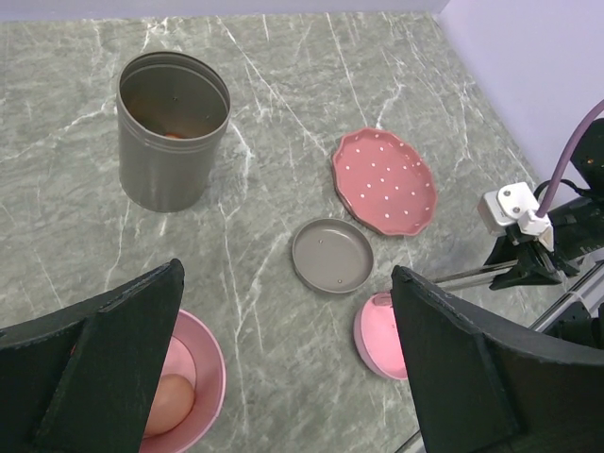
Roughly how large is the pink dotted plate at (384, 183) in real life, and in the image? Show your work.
Actual span ≈ 19.1 cm
Opposite edges: (336, 151), (432, 215)
Apparent span = √((432 - 336)² + (215 - 151)²) = 115 px
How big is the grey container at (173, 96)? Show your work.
Actual span ≈ 17.8 cm
Opposite edges: (173, 52), (173, 210)
Apparent span = 210 - 52 = 158 px
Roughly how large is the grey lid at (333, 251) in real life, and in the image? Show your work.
Actual span ≈ 10.8 cm
Opposite edges: (333, 219), (333, 293)
Apparent span = 293 - 219 = 74 px
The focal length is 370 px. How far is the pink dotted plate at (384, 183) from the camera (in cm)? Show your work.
Depth = focal length · actual span / apparent span = 370 · 19.1 / 115 = 61.5 cm
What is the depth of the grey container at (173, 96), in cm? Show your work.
Depth = focal length · actual span / apparent span = 370 · 17.8 / 158 = 41.7 cm
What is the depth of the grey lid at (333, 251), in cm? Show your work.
Depth = focal length · actual span / apparent span = 370 · 10.8 / 74 = 54.0 cm
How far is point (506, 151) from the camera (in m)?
0.81
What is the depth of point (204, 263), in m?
0.45
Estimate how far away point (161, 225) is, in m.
0.45
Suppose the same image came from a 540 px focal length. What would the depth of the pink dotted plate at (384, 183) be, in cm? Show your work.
Depth = focal length · actual span / apparent span = 540 · 19.1 / 115 = 89.7 cm
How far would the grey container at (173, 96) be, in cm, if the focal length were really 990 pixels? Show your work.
Depth = focal length · actual span / apparent span = 990 · 17.8 / 158 = 111.5 cm
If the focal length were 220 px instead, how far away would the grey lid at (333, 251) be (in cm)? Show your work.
Depth = focal length · actual span / apparent span = 220 · 10.8 / 74 = 32.1 cm
